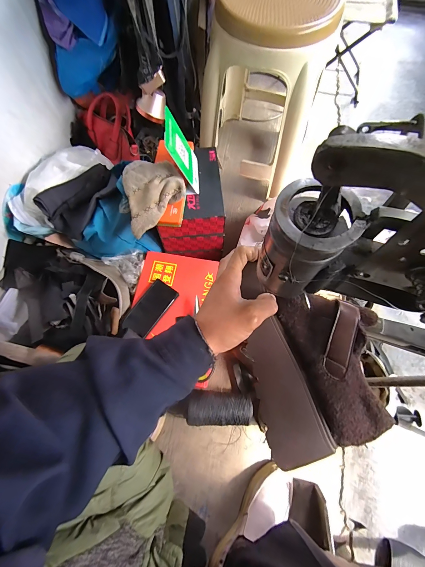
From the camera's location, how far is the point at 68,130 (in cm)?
81.0

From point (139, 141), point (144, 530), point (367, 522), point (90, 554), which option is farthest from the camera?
point (139, 141)

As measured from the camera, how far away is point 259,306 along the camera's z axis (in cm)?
28.3

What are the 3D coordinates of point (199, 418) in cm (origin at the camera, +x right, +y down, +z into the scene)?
(-3.1, 31.6, 61.4)

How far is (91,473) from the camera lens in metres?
0.237

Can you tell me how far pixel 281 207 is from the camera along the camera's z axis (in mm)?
178

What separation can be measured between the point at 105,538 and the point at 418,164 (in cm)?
40.7

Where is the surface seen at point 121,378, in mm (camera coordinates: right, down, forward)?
(-87, 90, 250)

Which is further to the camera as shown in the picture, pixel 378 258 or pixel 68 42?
pixel 68 42

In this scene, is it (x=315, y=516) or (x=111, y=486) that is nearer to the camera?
(x=111, y=486)

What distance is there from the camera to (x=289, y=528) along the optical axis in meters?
0.502

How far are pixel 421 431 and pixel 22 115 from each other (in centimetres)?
127.6

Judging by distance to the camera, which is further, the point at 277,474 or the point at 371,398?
the point at 277,474

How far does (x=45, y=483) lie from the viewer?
0.201 m

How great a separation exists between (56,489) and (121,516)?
0.122m

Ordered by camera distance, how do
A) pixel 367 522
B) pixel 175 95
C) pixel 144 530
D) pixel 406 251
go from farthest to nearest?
1. pixel 175 95
2. pixel 367 522
3. pixel 144 530
4. pixel 406 251

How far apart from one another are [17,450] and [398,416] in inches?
31.54

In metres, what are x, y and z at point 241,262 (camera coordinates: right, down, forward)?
(0.037, -0.026, 0.326)

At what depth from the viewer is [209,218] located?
623 millimetres

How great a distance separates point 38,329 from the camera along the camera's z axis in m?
0.629

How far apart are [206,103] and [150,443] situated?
2.513ft

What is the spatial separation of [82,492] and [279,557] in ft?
1.439

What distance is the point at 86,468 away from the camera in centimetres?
23.5
